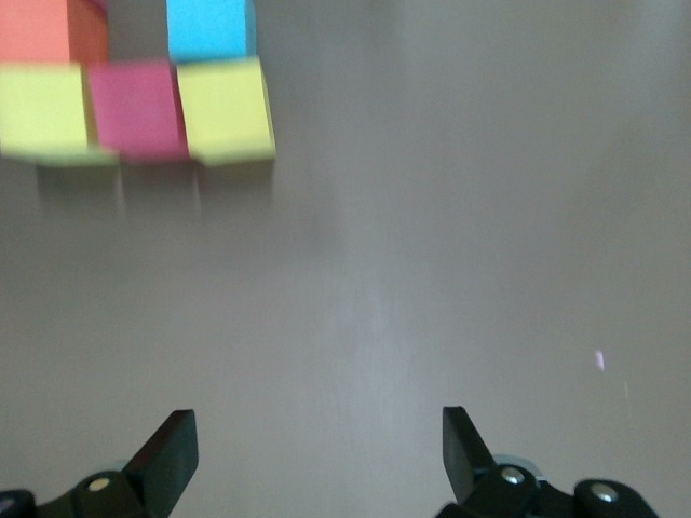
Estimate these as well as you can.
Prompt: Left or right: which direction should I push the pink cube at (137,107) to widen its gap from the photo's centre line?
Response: Left.

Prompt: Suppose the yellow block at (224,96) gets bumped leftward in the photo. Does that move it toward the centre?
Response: No.

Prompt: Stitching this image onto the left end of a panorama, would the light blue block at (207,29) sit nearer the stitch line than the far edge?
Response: No.

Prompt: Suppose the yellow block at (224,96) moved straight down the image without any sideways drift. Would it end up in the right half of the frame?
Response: No.

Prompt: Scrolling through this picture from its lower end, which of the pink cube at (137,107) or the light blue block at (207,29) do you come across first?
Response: The pink cube.

